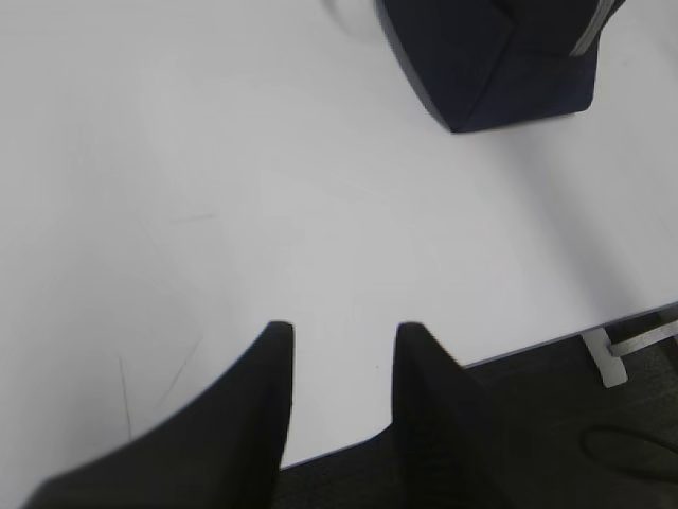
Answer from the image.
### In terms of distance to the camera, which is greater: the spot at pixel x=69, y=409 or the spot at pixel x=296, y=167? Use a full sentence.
Comparing how far the spot at pixel x=69, y=409 and the spot at pixel x=296, y=167 are from the camera, the farther is the spot at pixel x=296, y=167.

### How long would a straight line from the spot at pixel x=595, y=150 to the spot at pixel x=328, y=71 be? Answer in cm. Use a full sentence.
The spot at pixel x=595, y=150 and the spot at pixel x=328, y=71 sit about 24.1 cm from each other.

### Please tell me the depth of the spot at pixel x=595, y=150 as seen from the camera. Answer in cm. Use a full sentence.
In camera coordinates, the spot at pixel x=595, y=150 has a depth of 45.0 cm.

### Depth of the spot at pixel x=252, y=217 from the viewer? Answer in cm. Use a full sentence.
In this image, the depth of the spot at pixel x=252, y=217 is roughly 38.4 cm.

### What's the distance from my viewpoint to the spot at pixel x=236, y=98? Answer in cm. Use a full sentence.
The depth of the spot at pixel x=236, y=98 is 44.2 cm.

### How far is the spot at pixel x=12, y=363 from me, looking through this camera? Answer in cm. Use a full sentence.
The estimated depth of the spot at pixel x=12, y=363 from the camera is 31.3 cm.

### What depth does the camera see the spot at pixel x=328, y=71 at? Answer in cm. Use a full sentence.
The distance from the camera to the spot at pixel x=328, y=71 comes out to 46.9 cm.

